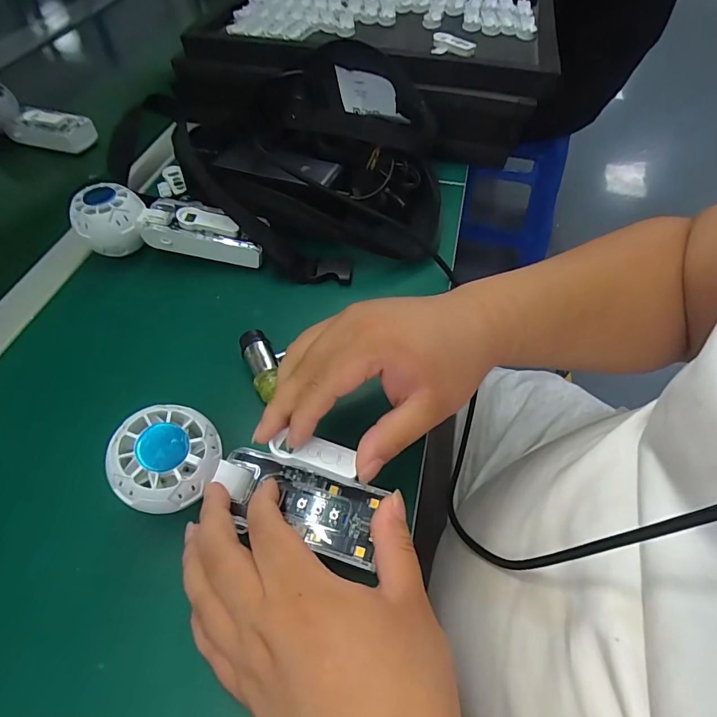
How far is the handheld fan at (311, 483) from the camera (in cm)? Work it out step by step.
Opposite edges: (108, 443), (375, 514)
Physical span ~ 16.5 cm
Span in pixels = sqrt((375 - 108)**2 + (514 - 443)**2) = 276 px
Focal length ~ 440 px
Distance = focal length * physical span / span in pixels = 440 * 16.5 / 276 = 26.3 cm
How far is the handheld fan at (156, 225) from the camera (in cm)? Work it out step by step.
Opposite edges: (69, 209), (261, 256)
Physical span ~ 18.7 cm
Span in pixels = sqrt((261 - 69)**2 + (256 - 209)**2) = 198 px
Distance = focal length * physical span / span in pixels = 440 * 18.7 / 198 = 41.6 cm
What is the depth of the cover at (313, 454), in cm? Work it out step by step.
Opposite edges: (269, 441), (355, 465)
Physical span ~ 5.2 cm
Span in pixels = sqrt((355 - 269)**2 + (465 - 441)**2) = 89 px
Distance = focal length * physical span / span in pixels = 440 * 5.2 / 89 = 25.7 cm
